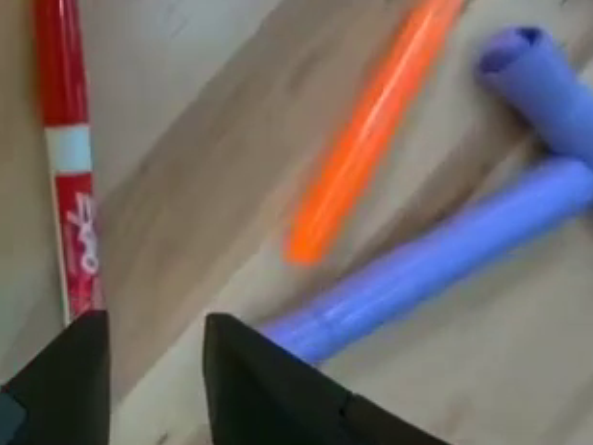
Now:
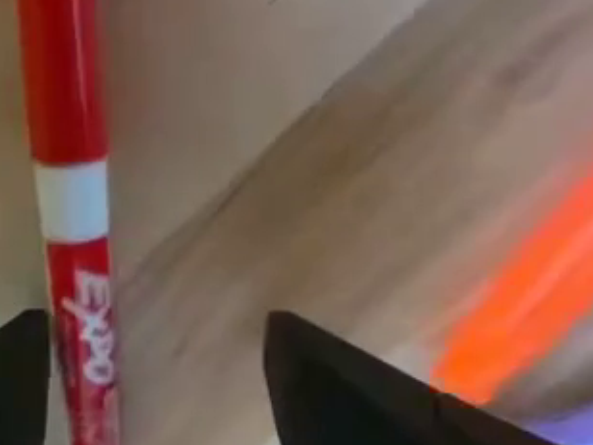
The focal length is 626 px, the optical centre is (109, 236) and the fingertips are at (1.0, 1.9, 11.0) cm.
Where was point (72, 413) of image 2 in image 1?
[71, 294]
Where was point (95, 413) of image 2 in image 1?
[87, 294]
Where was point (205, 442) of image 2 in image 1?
[155, 326]
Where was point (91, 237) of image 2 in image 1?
[83, 172]
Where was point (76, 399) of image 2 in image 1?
[75, 284]
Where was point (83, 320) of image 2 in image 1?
[80, 226]
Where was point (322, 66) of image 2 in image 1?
[193, 80]
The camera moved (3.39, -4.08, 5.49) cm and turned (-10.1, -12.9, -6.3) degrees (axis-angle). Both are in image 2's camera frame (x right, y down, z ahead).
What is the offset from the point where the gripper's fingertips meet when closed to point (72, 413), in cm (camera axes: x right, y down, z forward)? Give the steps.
Same point in image 1: (71, 294)
Lens distortion: small
Without the rotation = (71, 294) rotated by (10.1, 12.9, 6.3) degrees = (213, 186)
Disparity in y = 186 − 413 = -227 px
Pixels from centre = 186 − 236 = -50 px
Depth = (focal length × move down − pixels from centre × move ahead) ÷ disparity = (626 × (-4.08) − (-50) × 5.49) ÷ (-227) = (-2554.08 − (-274.5)) ÷ (-227) = -2279.58 ÷ (-227) = 10.0 cm
Right of the camera = (x − centre x) × depth ÷ focal length = (72 − 109) × 10.0 ÷ 626 = -0.6 cm
Down from the camera = (y − centre y) × depth ÷ focal length = (413 − 236) × 10.0 ÷ 626 = 2.8 cm
Offset = (right, down, depth) − fingertips = (-0.6, 2.8, 10.0) − (1.0, 1.9, 11.0) = (-1.6, 0.9, -1.0) cm
Between the fingers? yes
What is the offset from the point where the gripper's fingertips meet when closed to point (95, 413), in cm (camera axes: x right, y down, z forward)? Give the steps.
Same point in image 1: (87, 294)
Lens distortion: small
Without the rotation = (87, 294) rotated by (10.1, 12.9, 6.3) degrees = (229, 188)
Disparity in y = 188 − 413 = -225 px
Pixels from centre = 188 − 236 = -48 px
Depth = (focal length × move down − pixels from centre × move ahead) ÷ disparity = (626 × (-4.08) − (-48) × 5.49) ÷ (-225) = (-2554.08 − (-263.52)) ÷ (-225) = -2290.56 ÷ (-225) = 10.2 cm
Right of the camera = (x − centre x) × depth ÷ focal length = (95 − 109) × 10.2 ÷ 626 = -0.2 cm
Down from the camera = (y − centre y) × depth ÷ focal length = (413 − 236) × 10.2 ÷ 626 = 2.9 cm
Offset = (right, down, depth) − fingertips = (-0.2, 2.9, 10.2) − (1.0, 1.9, 11.0) = (-1.2, 1.0, -0.8) cm
Between the fingers? yes
